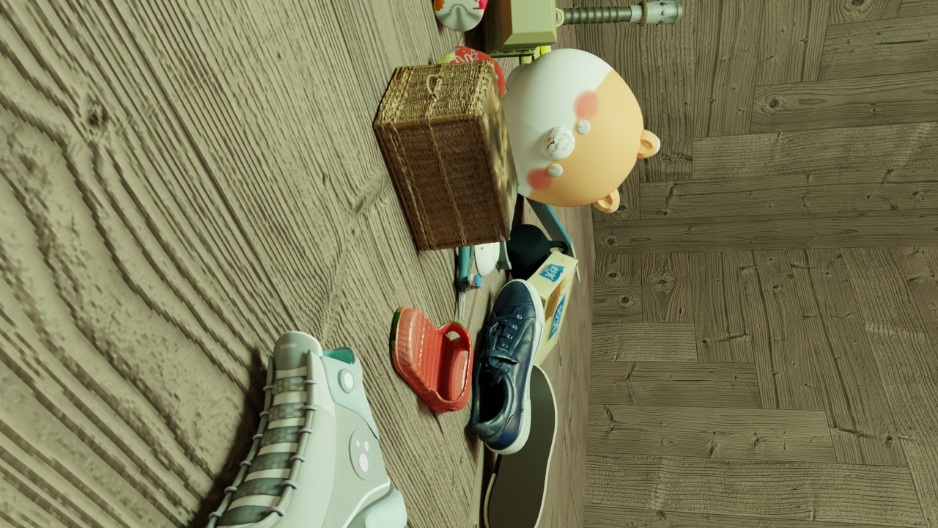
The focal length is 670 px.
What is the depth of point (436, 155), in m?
0.71
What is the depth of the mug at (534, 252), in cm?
130.9
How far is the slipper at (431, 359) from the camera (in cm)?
81.4
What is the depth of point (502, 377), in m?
1.00
